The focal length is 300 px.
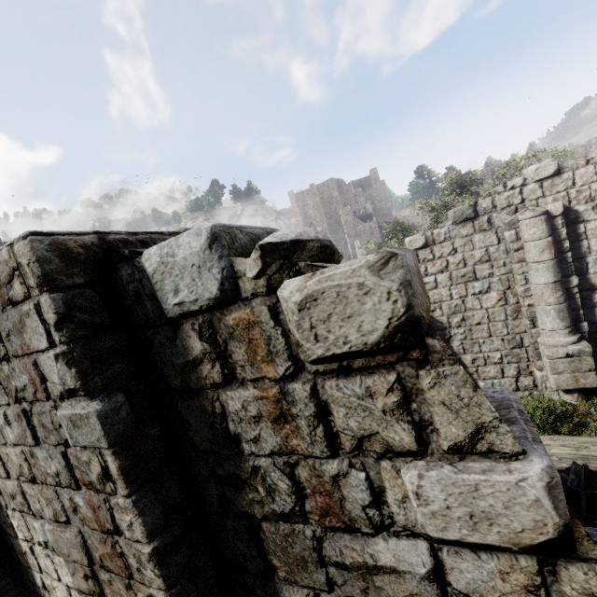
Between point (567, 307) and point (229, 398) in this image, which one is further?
point (567, 307)

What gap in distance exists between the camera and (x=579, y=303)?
824cm

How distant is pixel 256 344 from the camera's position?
1.68 m

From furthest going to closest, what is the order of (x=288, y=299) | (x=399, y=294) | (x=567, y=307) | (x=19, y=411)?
(x=567, y=307)
(x=19, y=411)
(x=288, y=299)
(x=399, y=294)

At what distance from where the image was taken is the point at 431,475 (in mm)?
1368

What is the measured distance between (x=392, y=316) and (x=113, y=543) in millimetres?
2417

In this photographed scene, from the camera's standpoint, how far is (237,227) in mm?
1753

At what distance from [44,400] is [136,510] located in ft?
3.11

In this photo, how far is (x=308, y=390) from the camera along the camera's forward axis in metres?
1.61

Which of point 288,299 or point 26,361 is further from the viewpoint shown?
point 26,361

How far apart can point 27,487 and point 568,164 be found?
12669mm

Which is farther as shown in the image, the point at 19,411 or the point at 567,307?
the point at 567,307

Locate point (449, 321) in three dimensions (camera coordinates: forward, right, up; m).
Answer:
(9.96, 5.03, -0.76)

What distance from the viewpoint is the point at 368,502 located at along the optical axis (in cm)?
161

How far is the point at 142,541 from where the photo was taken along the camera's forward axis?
1871 mm

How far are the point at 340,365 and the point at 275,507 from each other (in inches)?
44.6

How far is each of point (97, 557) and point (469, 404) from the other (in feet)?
9.11

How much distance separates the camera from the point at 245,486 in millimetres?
1967

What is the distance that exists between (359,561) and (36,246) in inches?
102

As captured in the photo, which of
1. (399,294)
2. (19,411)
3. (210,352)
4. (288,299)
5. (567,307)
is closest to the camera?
(399,294)

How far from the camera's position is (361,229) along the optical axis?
186 ft

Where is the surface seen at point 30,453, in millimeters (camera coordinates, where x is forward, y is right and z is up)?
(2258, -2029, -1175)

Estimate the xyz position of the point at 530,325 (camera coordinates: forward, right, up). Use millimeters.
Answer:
(8820, 6850, -786)
